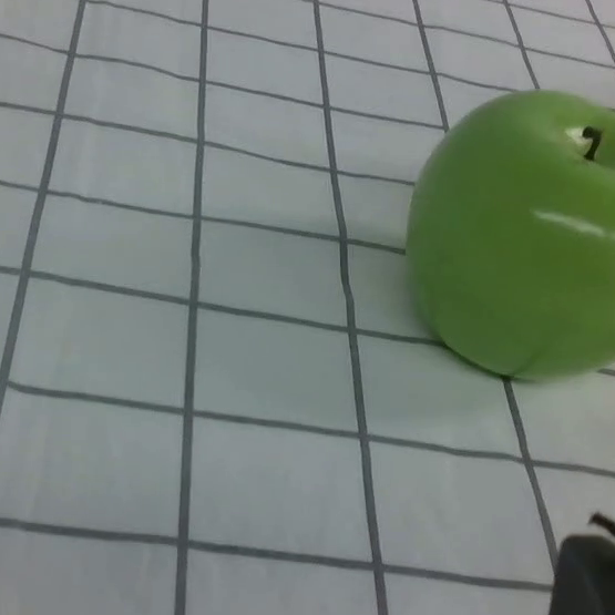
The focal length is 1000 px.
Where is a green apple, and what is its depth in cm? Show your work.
Location: (557, 205)
Edges: (494, 371), (606, 108)
Apparent size = √((606 − 494)² + (371 − 108)²) = 286 px
Actual size ≈ 7.9 cm
Depth = focal length × actual size / apparent size = 1000 × 7.9 / 286 = 27.6 cm
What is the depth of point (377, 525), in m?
0.25
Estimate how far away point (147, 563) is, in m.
0.23
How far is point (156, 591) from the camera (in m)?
0.22
